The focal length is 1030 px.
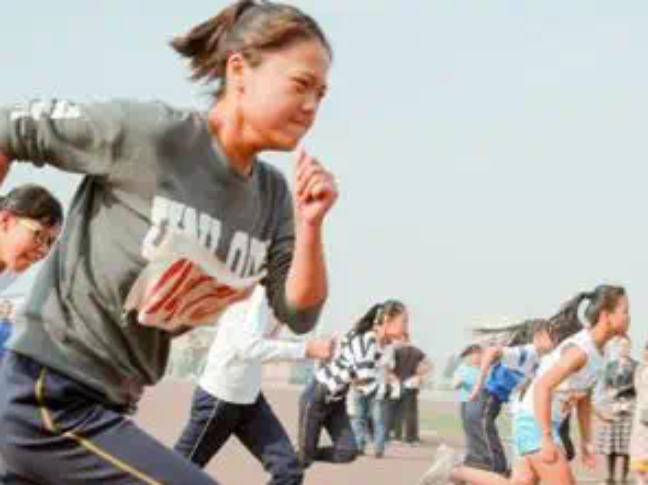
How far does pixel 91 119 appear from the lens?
2847 millimetres

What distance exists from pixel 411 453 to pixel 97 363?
17946 mm

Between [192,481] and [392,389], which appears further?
[392,389]

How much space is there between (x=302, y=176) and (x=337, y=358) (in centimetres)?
550

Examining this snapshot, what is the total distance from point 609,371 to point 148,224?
14.2 m

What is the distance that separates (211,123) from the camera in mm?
3011

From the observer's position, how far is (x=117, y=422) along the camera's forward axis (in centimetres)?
280

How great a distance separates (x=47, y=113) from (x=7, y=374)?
715 mm

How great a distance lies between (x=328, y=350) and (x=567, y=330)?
2.61 metres

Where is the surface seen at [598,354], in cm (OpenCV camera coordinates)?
(204, 83, 746)

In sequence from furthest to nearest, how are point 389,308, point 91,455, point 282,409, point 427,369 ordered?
point 282,409 → point 427,369 → point 389,308 → point 91,455

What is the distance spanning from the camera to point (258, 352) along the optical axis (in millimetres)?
6233

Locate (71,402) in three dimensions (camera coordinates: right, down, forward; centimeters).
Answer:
(-68, 43, 279)

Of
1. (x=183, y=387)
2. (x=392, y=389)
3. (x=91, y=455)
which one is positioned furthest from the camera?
(x=183, y=387)

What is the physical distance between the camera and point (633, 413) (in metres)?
15.6

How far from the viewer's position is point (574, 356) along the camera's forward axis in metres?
6.95

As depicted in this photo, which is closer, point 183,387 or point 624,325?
point 624,325

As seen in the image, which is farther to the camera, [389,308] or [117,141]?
[389,308]

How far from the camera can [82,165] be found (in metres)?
2.85

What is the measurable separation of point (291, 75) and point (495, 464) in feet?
27.5

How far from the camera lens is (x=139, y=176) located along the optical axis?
9.31ft

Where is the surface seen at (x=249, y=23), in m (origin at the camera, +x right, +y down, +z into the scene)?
(-0.20, -0.61, 2.99)

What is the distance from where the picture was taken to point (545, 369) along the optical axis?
703 cm
